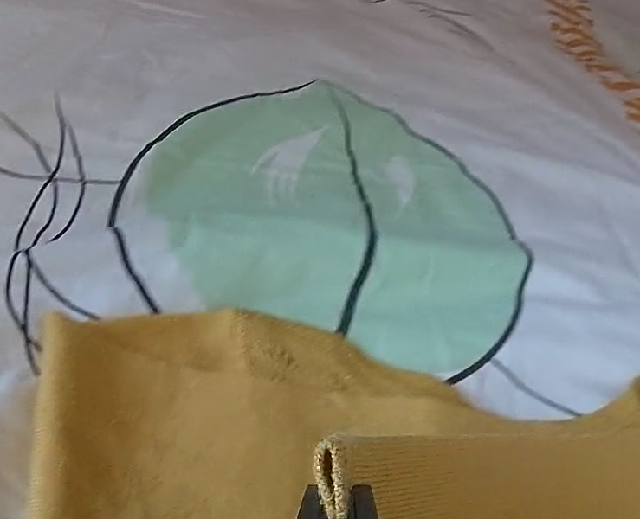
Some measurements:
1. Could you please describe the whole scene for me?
A mustard-yellow piece of fabric lies on a white printed cloth. Dark gripper tips at the bottom edge of the view are at a folded part of the yellow fabric. The white cloth shows a pale green rounded shape with dark outlines, along with some dark curving lines and orange marks.
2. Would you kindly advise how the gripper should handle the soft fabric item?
Hold it gently by a fold and lift it slowly so that it doesn't stretch or snag.
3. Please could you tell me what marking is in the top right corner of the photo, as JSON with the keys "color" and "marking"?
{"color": "orange", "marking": "a band of short, scribble-like strokes"}
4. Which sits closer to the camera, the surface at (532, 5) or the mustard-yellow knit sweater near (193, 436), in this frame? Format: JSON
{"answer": "mustard-yellow knit sweater near (193, 436)"}
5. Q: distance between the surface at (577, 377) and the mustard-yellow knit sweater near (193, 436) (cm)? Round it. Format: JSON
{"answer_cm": 21}
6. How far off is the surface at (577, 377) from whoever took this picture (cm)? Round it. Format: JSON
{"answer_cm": 32}
